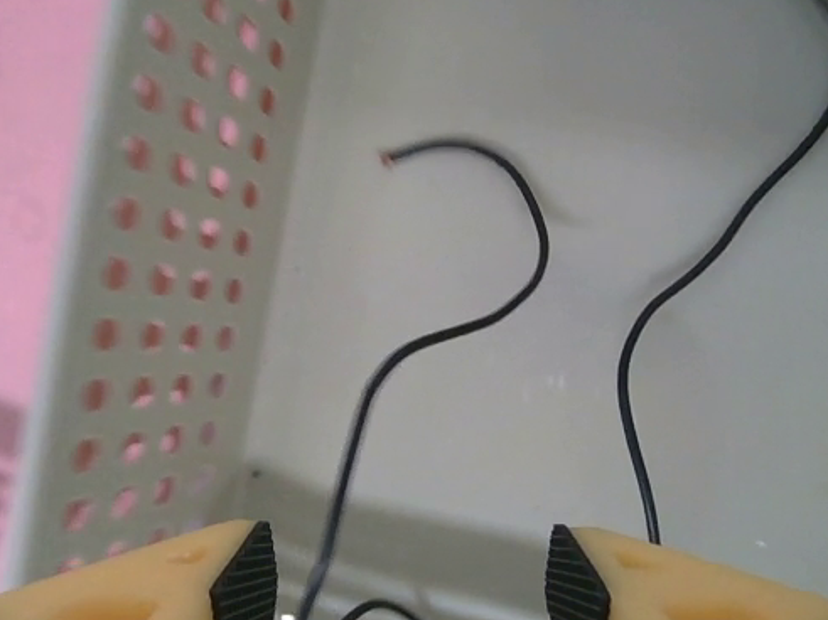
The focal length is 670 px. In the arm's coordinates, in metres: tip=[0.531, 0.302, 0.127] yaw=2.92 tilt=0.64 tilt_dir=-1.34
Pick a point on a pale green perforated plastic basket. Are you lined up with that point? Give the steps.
Pale green perforated plastic basket: pixel (172, 245)
Spot straight below the gripper: (526, 462)
Offset right in the image ≈ -0.084 m
Offset up in the image ≈ 0.060 m
Image right, in the arm's axes = (cos(yaw), sin(yaw)) = (cos(2.92), sin(2.92)) = (-0.976, 0.220)
Image up, in the arm's axes = (-sin(yaw), cos(yaw)) = (-0.220, -0.976)
Move = offset right · image right + offset up · image up = -0.084 · (-0.976, 0.220) + 0.060 · (-0.220, -0.976) = (0.069, -0.077) m
Target = tip + move = (0.531, 0.302) + (0.069, -0.077) = (0.600, 0.225) m
Distance to move = √(0.069² + (-0.077)²) = 0.103 m
Lined up (within 0.02 m)? 0.103 ≥ 0.02, so no
